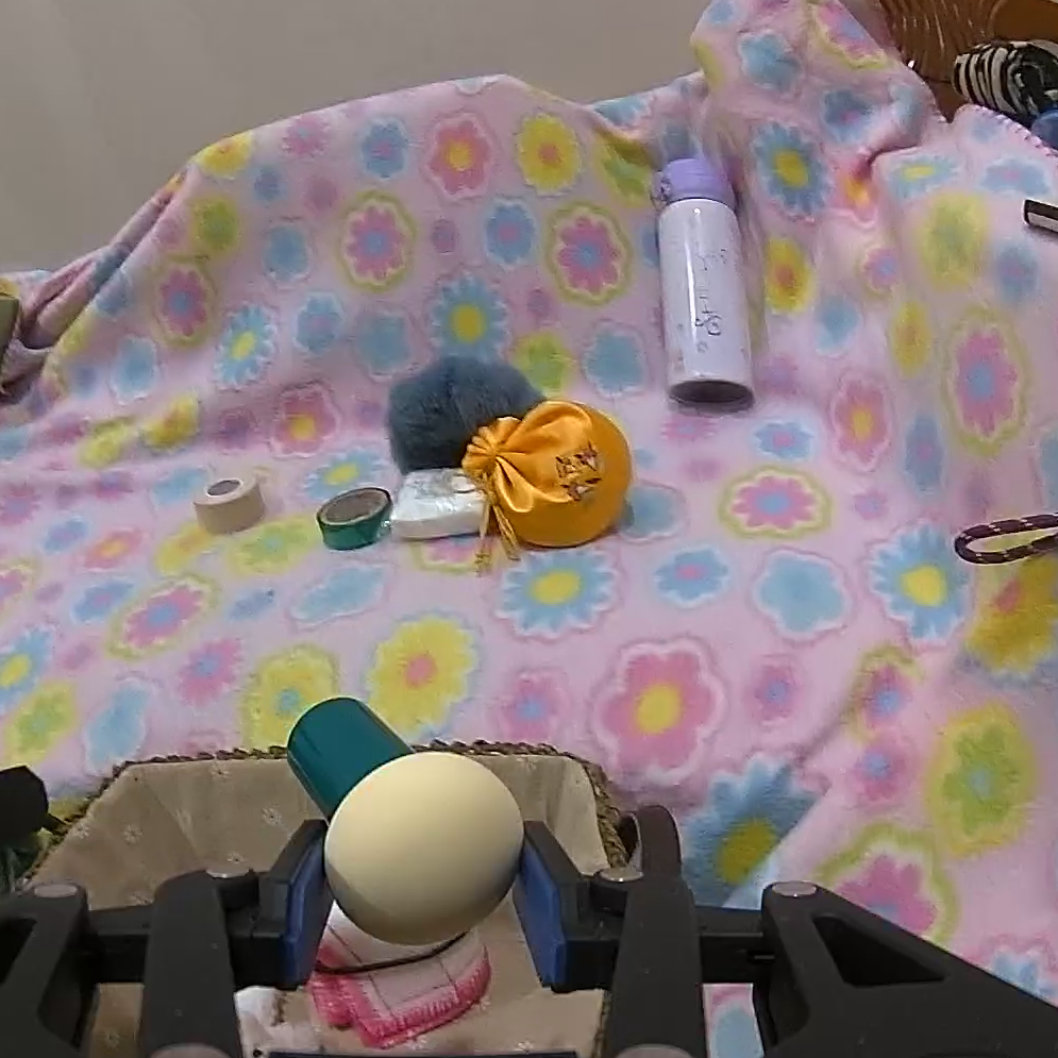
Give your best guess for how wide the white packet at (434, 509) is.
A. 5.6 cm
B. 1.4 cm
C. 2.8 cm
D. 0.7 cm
A
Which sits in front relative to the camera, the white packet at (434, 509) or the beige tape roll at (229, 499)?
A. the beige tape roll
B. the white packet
B
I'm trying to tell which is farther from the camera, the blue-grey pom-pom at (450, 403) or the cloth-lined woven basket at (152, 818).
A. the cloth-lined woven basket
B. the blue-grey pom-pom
B
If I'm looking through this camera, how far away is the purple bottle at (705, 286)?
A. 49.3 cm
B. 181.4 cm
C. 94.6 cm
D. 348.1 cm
A
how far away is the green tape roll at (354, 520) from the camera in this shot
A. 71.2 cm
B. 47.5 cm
B
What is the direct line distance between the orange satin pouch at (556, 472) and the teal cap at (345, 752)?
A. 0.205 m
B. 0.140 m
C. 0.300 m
C
